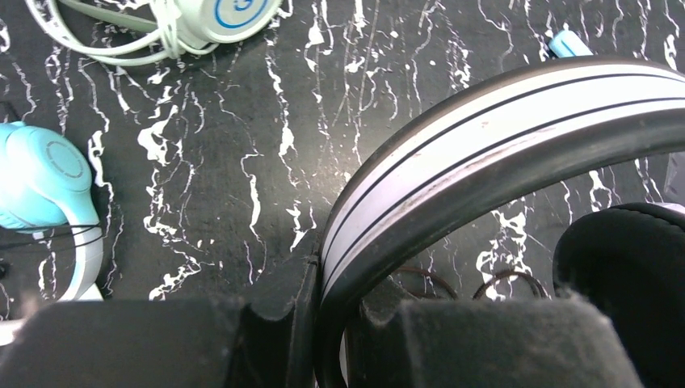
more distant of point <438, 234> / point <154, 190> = point <154, 190>
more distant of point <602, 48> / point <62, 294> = point <602, 48>
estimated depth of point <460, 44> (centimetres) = 36.0
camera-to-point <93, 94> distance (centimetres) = 32.7
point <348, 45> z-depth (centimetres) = 35.0
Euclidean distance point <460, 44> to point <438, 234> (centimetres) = 35.0
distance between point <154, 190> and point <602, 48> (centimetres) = 48.7
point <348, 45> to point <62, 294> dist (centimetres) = 36.0
